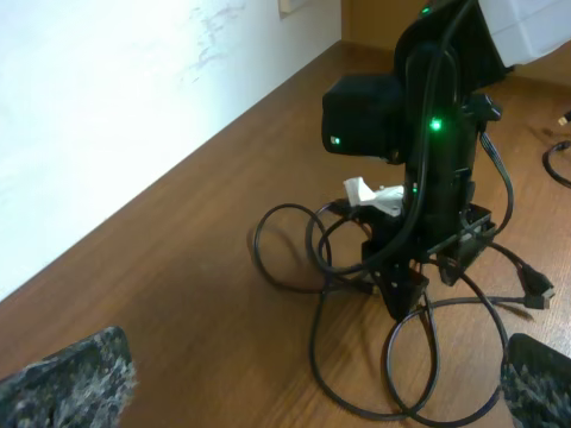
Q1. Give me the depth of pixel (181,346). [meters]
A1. around 0.452 m

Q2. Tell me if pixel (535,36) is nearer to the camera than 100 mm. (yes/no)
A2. no

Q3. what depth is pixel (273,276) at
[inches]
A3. around 19.8 in

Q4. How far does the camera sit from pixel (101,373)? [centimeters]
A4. around 8.5 cm

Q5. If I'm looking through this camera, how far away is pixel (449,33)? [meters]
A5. around 0.223 m

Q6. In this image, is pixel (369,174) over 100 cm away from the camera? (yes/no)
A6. no

